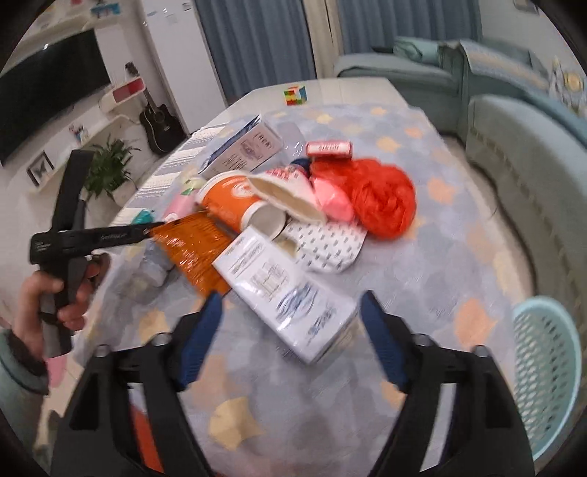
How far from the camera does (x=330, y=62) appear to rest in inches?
64.51

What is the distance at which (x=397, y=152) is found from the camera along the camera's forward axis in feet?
1.13

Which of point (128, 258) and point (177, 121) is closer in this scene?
point (128, 258)

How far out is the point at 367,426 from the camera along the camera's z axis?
122 mm

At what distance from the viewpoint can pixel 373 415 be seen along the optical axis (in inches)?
5.02

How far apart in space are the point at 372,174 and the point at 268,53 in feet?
7.26

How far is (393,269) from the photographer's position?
0.21 metres

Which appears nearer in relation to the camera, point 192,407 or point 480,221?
point 192,407

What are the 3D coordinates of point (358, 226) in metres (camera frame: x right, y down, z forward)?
(0.069, -0.013, 0.235)

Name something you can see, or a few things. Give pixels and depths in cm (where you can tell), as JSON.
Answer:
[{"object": "light blue basket", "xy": [547, 363]}, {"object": "white milk carton", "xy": [284, 292], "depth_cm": 17.3}]

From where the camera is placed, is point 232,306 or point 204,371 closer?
point 204,371

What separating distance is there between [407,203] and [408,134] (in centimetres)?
26.3

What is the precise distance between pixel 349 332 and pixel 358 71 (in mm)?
1222

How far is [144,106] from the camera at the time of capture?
1457 mm

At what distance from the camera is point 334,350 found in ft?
0.56

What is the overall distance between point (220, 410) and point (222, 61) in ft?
8.39

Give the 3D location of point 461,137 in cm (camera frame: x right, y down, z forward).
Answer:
(97.5, -58.9, 95.2)

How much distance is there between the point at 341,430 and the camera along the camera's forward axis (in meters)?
0.12
